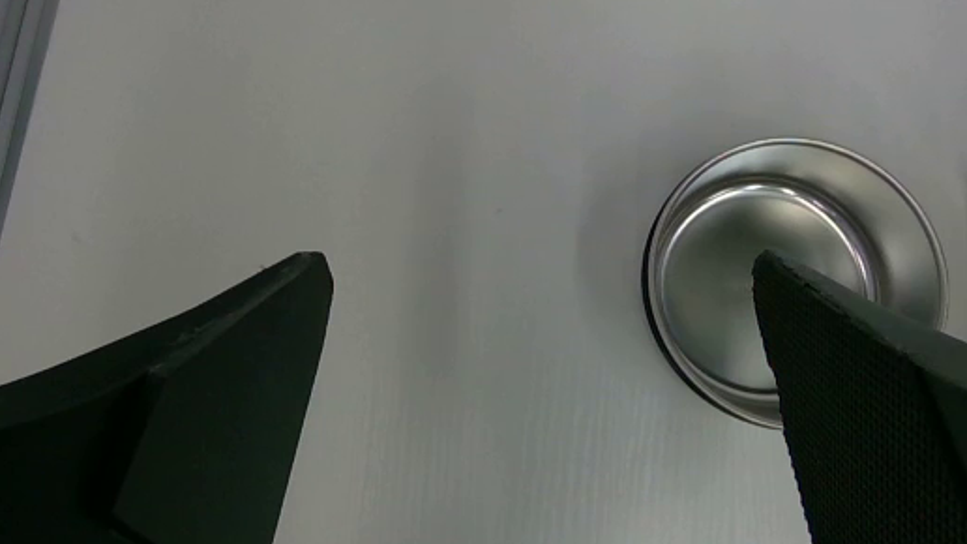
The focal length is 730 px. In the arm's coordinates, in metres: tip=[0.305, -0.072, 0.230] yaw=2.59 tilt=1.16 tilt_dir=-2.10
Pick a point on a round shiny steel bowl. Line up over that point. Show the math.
Round shiny steel bowl: at (810, 201)
Where the gripper would land: (564, 343)
Error right in the image ≈ 0.119 m
Error up in the image ≈ 0.064 m
Image right, in the arm's axes = (cos(yaw), sin(yaw)) = (cos(2.59), sin(2.59)) = (-0.852, 0.524)
Image up, in the arm's axes = (-sin(yaw), cos(yaw)) = (-0.524, -0.852)
Move = error right · image right + error up · image up = 0.119 · (-0.852, 0.524) + 0.064 · (-0.524, -0.852) = (-0.135, 0.008) m
Goal = tip + move = (0.305, -0.072) + (-0.135, 0.008) = (0.170, -0.064) m
Distance to move = √((-0.135)² + 0.008²) = 0.135 m
Already lined up (within 0.02 m)? 0.135 ≥ 0.02, so no
